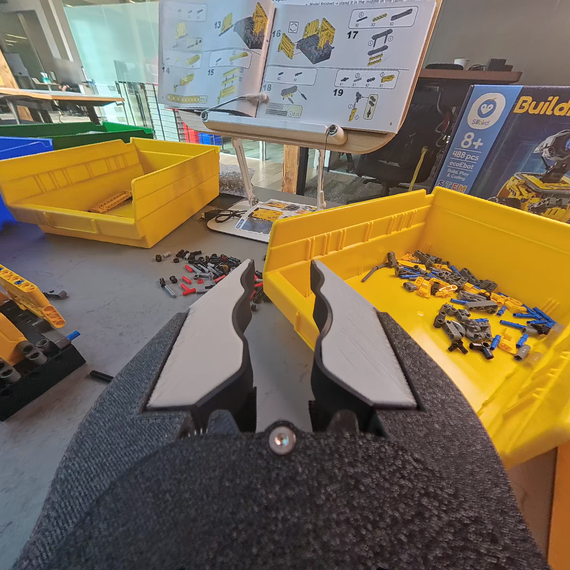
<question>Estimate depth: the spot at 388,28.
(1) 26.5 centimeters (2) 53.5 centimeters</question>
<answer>1</answer>
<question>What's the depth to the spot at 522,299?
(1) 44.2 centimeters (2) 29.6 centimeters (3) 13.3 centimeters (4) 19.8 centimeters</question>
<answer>2</answer>
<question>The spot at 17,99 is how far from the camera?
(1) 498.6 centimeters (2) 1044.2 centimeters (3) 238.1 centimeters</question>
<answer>3</answer>
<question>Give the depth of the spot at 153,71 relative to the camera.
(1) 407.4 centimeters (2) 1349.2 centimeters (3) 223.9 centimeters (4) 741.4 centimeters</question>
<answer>1</answer>
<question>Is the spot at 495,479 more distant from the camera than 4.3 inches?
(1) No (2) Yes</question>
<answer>1</answer>
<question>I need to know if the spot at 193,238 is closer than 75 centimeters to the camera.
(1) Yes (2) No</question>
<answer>1</answer>
